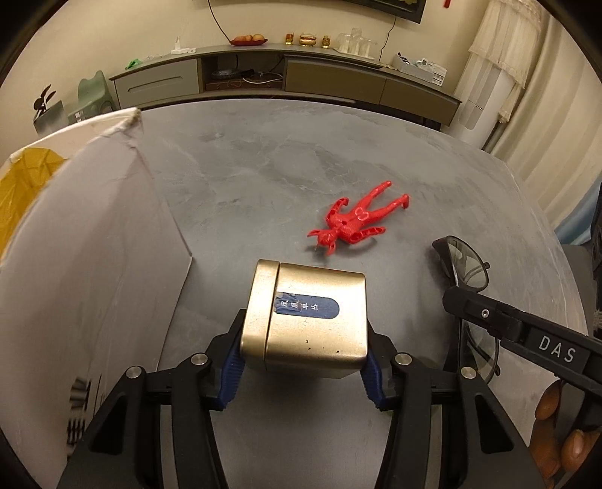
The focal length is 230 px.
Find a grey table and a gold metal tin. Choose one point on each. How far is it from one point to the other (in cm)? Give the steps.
Grey table: at (263, 169), depth ≈ 22.3 cm
Gold metal tin: at (307, 316), depth ≈ 8.6 cm
Difference across the image ≈ 11.7 cm
Depth difference = 22.3 - 8.6 = 13.7 cm
Total distance = √(difference across the image² + depth difference²) = √(11.7² + 13.7²) = 18.0 cm
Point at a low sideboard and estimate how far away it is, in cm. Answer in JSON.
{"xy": [285, 75], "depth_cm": 98.1}
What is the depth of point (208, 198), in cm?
19.4
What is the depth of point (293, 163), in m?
0.233
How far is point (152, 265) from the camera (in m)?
0.104
